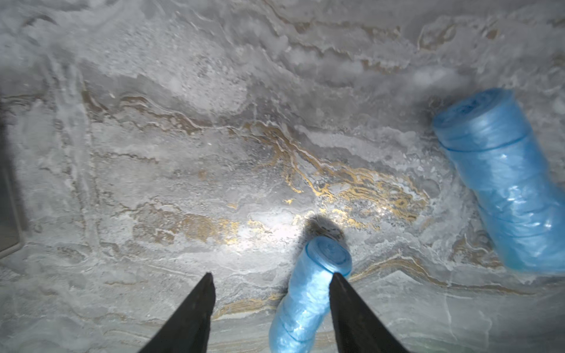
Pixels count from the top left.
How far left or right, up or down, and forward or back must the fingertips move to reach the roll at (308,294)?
right by 2.6cm / down by 5.4cm / forward by 3.3cm

